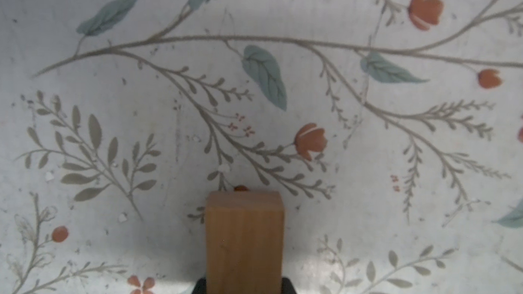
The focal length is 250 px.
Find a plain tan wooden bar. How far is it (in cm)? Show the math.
Position in the image: (230, 246)
Opposite edges: (206, 282), (281, 282)
Size in the image = 281 − 206 = 75 px
Real size ≈ 2.4 cm
Distance = focal length × real size ÷ size in the image = 250 × 2.4 ÷ 75 = 8.0 cm
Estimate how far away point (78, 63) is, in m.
0.087
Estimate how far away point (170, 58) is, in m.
0.086
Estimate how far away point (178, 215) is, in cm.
9.7
